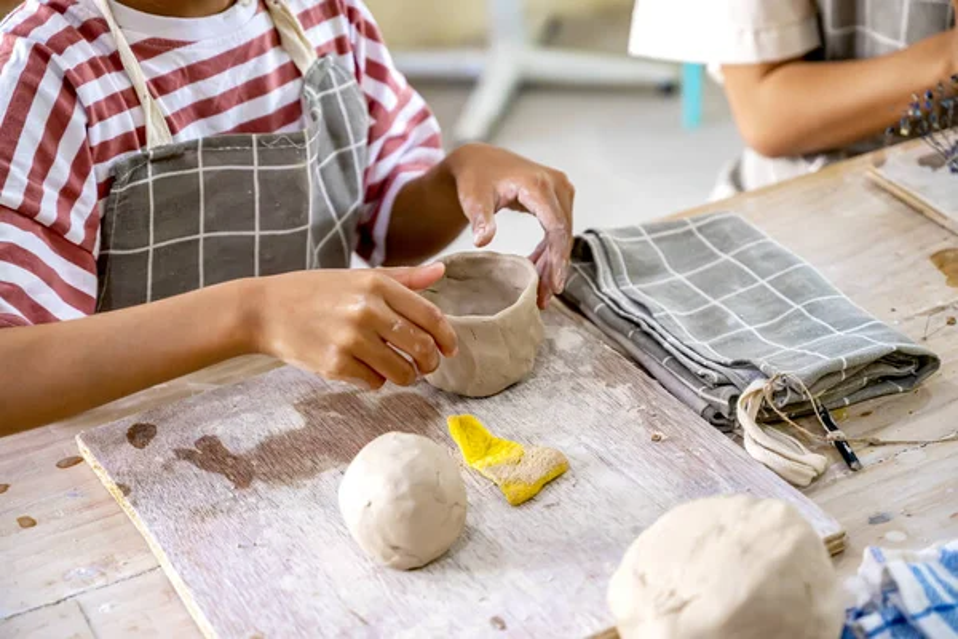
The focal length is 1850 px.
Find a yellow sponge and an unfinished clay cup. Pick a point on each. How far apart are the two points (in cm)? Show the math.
Yellow sponge: at (506, 459), depth ~ 102.5 cm
Unfinished clay cup: at (487, 321), depth ~ 107.0 cm
Difference across the image ~ 7.7 cm
Depth difference = 107.0 - 102.5 = 4.5 cm
Straight-line distance = sqrt(difference across the image**2 + depth difference**2) = sqrt(7.7**2 + 4.5**2) = 8.9 cm
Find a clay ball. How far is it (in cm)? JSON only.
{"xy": [403, 500], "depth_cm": 96.5}
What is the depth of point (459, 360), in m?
1.072
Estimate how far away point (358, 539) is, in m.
0.974
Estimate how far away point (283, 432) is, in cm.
107.3
